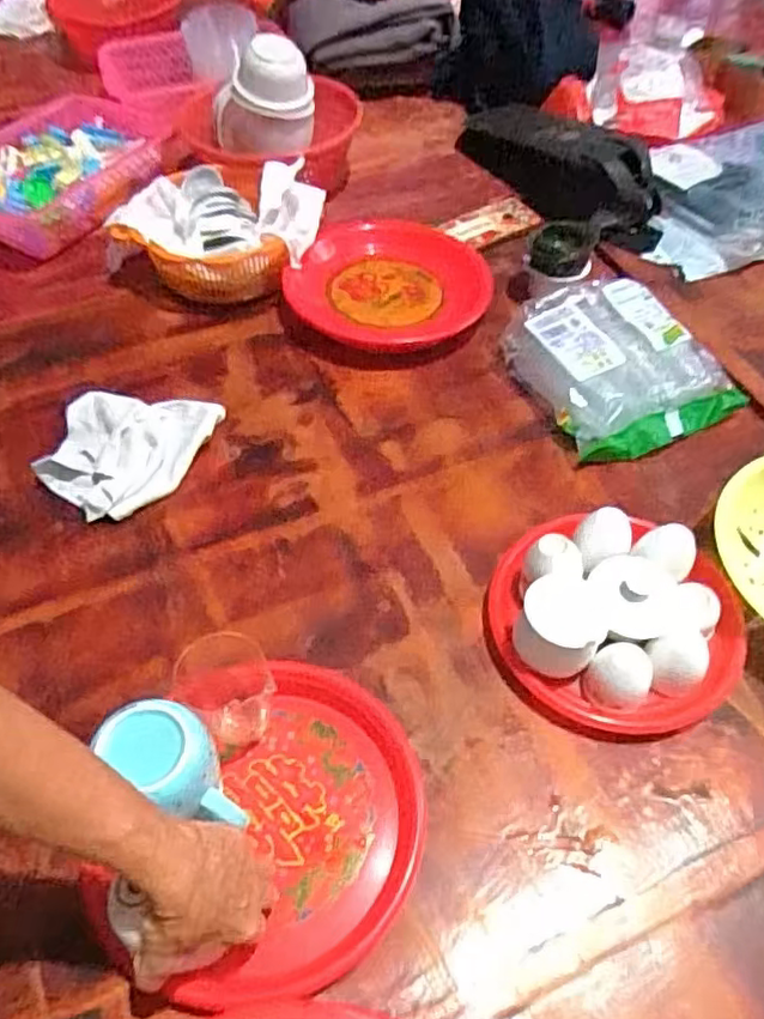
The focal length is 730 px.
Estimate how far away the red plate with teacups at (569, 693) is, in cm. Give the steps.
Edge pixels: (482, 625), (746, 625)
Actual size: about 23.9 cm
Size in the image = 746 - 482 = 264 px
Depth = focal length * actual size / size in the image = 730 * 23.9 / 264 = 66.1 cm
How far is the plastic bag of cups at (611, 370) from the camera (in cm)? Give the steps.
Edge pixels: (556, 292), (674, 443)
Actual size: about 22.1 cm
Size in the image = sqrt((674 - 556)^2 + (443 - 292)^2) = 192 px
Depth = focal length * actual size / size in the image = 730 * 22.1 / 192 = 84.0 cm
